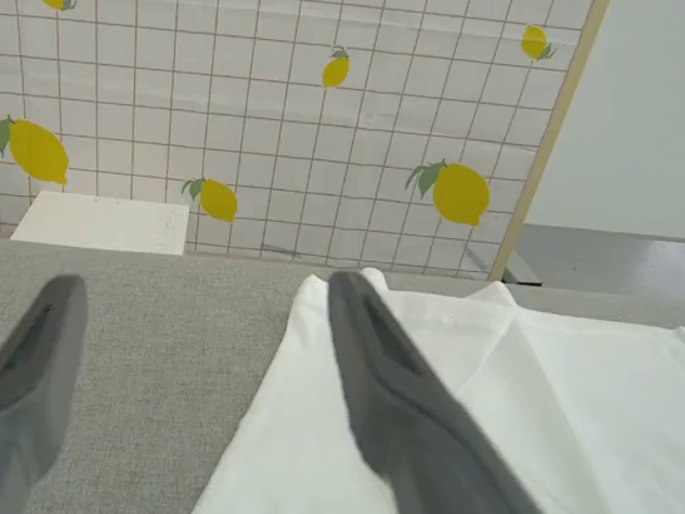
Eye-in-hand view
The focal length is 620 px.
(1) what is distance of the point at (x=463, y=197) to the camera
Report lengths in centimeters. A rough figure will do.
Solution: about 89cm
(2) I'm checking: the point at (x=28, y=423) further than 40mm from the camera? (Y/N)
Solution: Y
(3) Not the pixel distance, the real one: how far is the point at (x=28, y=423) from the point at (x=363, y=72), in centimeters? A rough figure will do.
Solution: about 75cm
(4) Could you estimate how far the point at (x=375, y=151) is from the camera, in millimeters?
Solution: about 836mm
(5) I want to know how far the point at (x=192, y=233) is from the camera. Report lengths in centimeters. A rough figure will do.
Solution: about 86cm
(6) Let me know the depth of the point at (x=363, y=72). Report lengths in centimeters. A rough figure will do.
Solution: about 78cm
